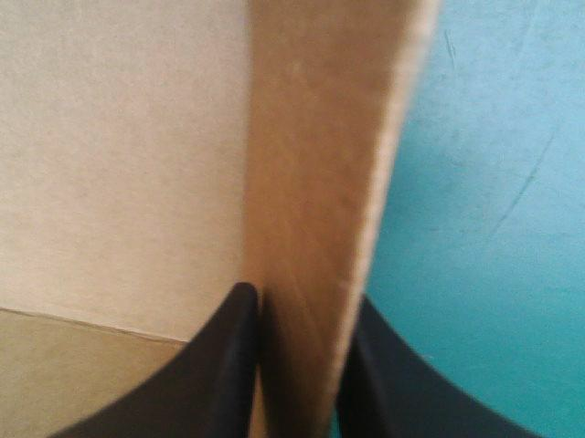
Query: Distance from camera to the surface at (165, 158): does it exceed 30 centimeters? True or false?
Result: False.
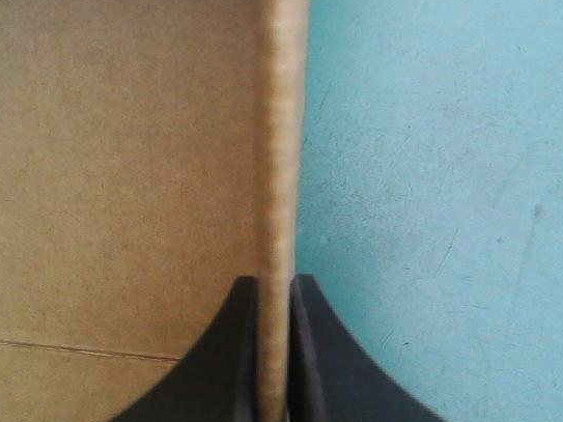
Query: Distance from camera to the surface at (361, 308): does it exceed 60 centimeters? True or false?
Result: False.
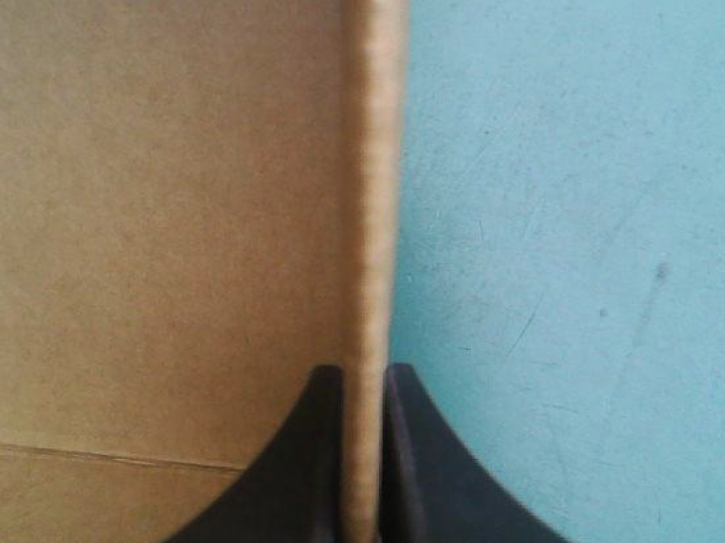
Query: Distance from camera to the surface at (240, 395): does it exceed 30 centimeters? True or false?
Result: False.
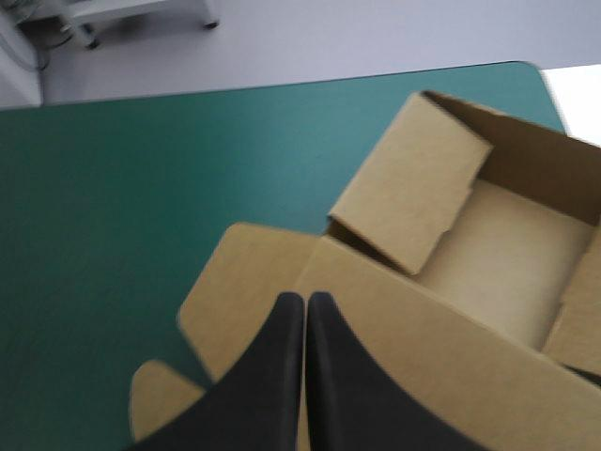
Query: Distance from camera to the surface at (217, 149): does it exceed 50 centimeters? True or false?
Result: True.
